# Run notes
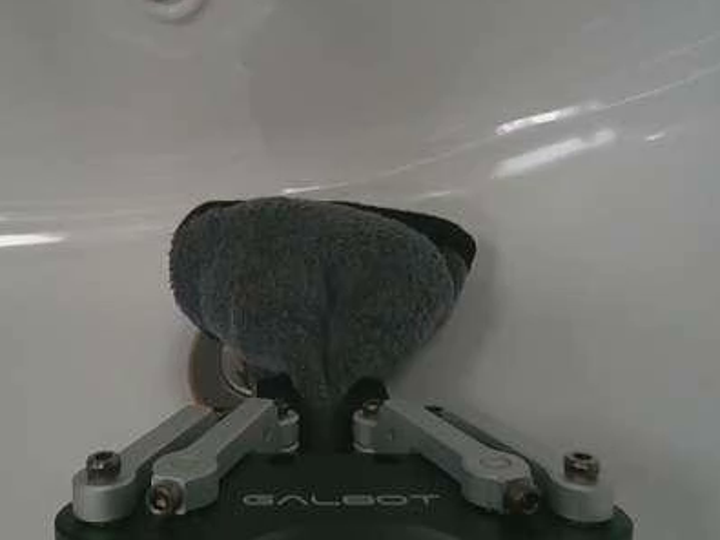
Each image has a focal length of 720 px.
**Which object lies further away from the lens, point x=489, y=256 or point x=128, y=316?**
point x=128, y=316

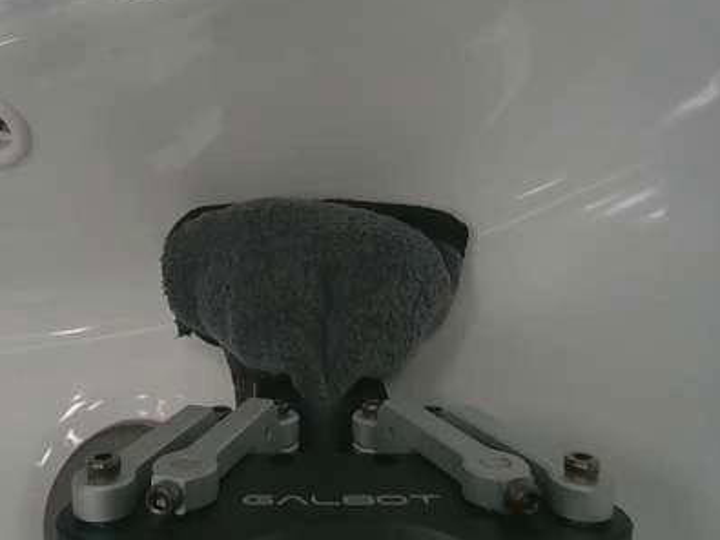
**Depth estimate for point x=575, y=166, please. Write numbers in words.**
twenty-one centimetres

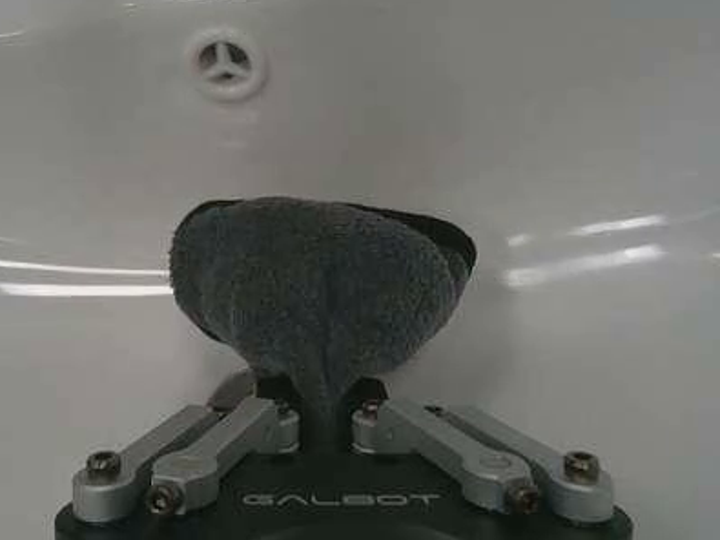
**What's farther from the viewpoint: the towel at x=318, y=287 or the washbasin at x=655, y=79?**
the washbasin

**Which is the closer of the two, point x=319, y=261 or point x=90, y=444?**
point x=319, y=261

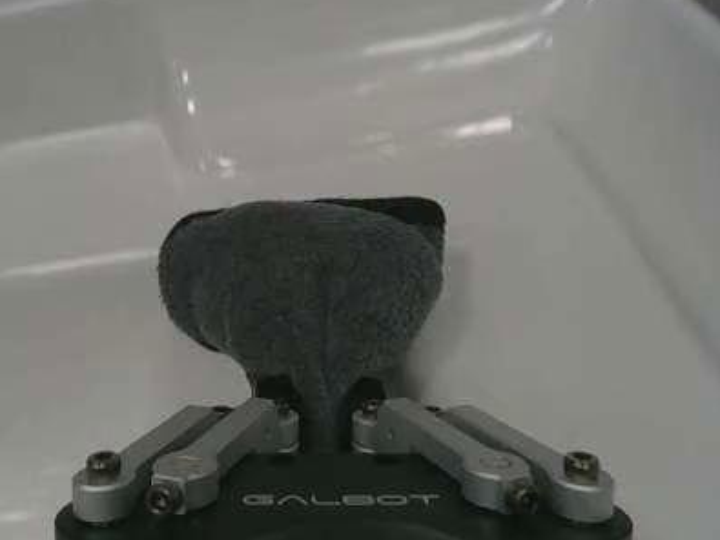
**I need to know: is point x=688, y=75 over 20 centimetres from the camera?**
yes

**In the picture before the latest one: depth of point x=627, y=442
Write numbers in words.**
twenty-four centimetres

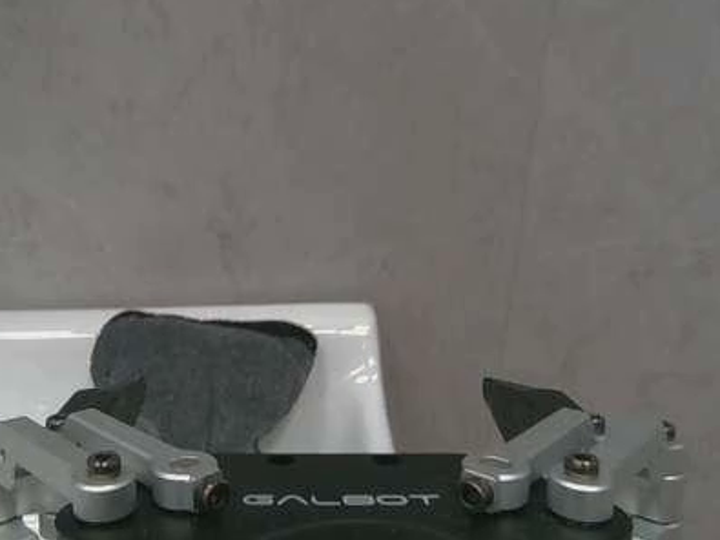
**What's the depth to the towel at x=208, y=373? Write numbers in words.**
thirty-three centimetres

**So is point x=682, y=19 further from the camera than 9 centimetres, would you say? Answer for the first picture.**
yes

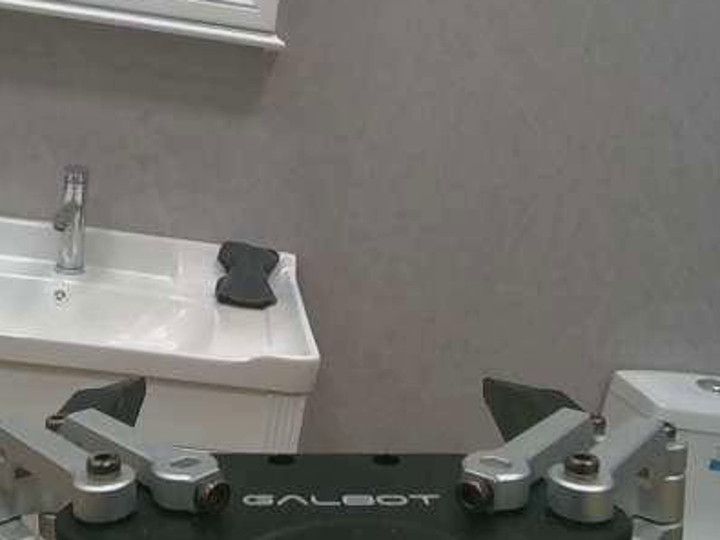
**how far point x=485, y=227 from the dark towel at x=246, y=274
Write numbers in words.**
forty-eight centimetres

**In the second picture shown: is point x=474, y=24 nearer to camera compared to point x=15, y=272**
yes

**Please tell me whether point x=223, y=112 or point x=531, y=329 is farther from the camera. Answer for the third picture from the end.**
point x=223, y=112

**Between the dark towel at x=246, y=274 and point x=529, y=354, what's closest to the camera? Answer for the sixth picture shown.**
the dark towel at x=246, y=274

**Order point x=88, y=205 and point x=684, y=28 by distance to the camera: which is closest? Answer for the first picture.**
point x=684, y=28

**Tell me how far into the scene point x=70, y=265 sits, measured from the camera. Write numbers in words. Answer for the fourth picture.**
twenty-seven centimetres

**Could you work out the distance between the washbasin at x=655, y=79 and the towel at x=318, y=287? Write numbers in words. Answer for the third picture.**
fourteen centimetres

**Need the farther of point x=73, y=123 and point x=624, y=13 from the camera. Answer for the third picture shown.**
point x=73, y=123

